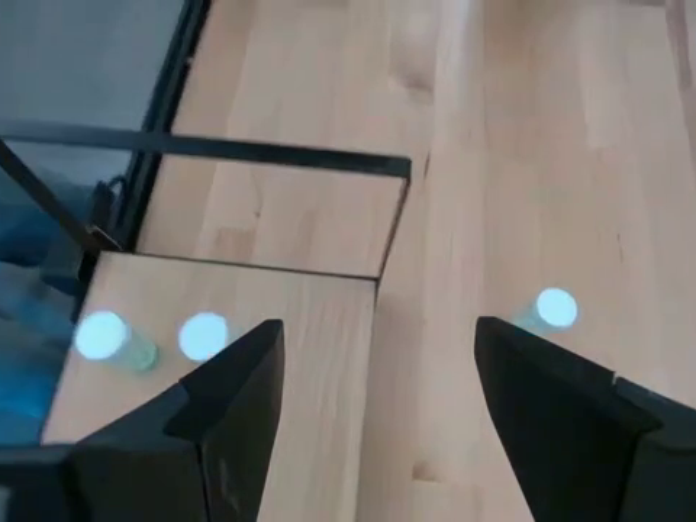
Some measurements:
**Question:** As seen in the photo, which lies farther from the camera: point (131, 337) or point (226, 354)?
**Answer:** Point (131, 337).

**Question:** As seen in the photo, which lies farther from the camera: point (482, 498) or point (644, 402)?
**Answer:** Point (482, 498).

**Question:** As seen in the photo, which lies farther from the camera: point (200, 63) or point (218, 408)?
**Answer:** Point (200, 63).

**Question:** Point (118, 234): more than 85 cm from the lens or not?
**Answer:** No.

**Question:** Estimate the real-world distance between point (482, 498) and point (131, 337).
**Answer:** About 25.5 cm.

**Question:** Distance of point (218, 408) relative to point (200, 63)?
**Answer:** About 46.6 cm.

